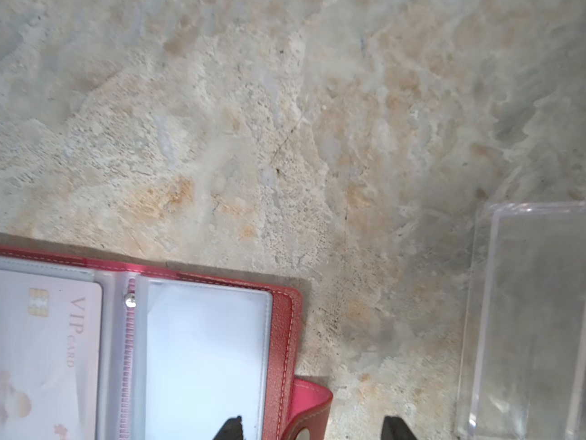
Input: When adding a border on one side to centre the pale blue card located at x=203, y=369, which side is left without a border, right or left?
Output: Right
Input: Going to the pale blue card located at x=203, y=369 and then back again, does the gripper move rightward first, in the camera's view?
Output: No
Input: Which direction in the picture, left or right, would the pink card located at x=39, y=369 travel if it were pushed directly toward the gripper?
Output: Right
